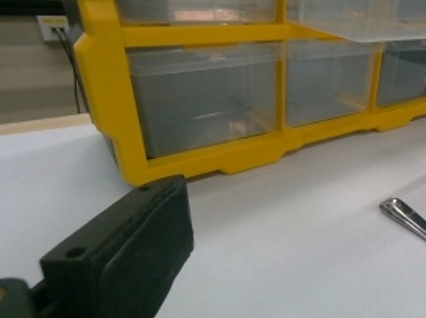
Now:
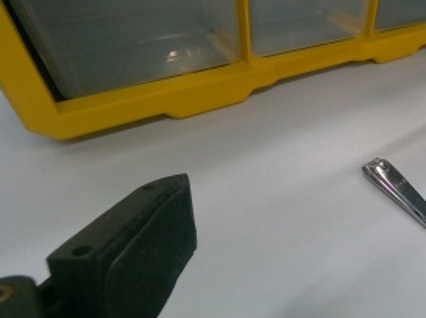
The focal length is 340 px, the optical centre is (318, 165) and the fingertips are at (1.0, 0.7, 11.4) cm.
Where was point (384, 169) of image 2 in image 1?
[397, 204]
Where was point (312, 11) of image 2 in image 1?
[325, 94]
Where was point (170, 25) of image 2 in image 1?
[216, 106]
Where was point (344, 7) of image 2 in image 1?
[350, 89]
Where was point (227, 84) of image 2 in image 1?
[265, 148]
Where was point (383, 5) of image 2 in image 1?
[381, 87]
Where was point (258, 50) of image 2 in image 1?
[288, 122]
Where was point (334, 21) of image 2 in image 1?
[343, 100]
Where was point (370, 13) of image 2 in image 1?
[372, 93]
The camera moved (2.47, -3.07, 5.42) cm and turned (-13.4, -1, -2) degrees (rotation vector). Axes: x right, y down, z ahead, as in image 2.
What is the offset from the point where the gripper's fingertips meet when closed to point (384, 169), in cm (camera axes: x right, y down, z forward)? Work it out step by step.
In image 1: (397, 204)
Lens distortion: small
With the camera's turn undone = (397, 204) rotated by (13.4, 1, 2) degrees = (403, 127)
Parallax in y = 127 − 169 = -42 px
Pixels from centre = 127 − 165 = -38 px
Depth = (focal length × move down − pixels from centre × move ahead) ÷ parallax = (340 × (-3.07) − (-38) × 5.42) ÷ (-42) = (-1043.8 − (-205.96)) ÷ (-42) = -837.84 ÷ (-42) = 19.9 cm
Right of the camera = (x − centre x) × depth ÷ focal length = (384 − 318) × 19.9 ÷ 340 = 3.9 cm
Down from the camera = (y − centre y) × depth ÷ focal length = (169 − 165) × 19.9 ÷ 340 = 0.2 cm
Offset = (right, down, depth) − fingertips = (3.9, 0.2, 19.9) − (1.0, 0.7, 11.4) = (2.9, -0.5, 8.5) cm
Between the fingers? no
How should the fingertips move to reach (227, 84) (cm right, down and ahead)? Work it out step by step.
In image 1: (265, 148)
Lens distortion: small
With the camera's turn undone = (265, 148) rotated by (13.4, 1, 2) degrees = (271, 64)
Parallax in x = 271 − 227 = 44 px
Pixels from centre = 271 − 318 = -47 px
Depth = (focal length × move right − pixels from centre × move ahead) ÷ parallax = (340 × 2.47 − (-47) × 5.42) ÷ 44 = (839.8 − (-254.74)) ÷ 44 = 1094.54 ÷ 44 = 24.9 cm
Right of the camera = (x − centre x) × depth ÷ focal length = (227 − 318) × 24.9 ÷ 340 = -6.7 cm
Down from the camera = (y − centre y) × depth ÷ focal length = (84 − 165) × 24.9 ÷ 340 = -5.9 cm
Offset = (right, down, depth) − fingertips = (-6.7, -5.9, 24.9) − (1.0, 0.7, 11.4) = (-7.7, -6.6, 13.5) cm
Between the fingers? no
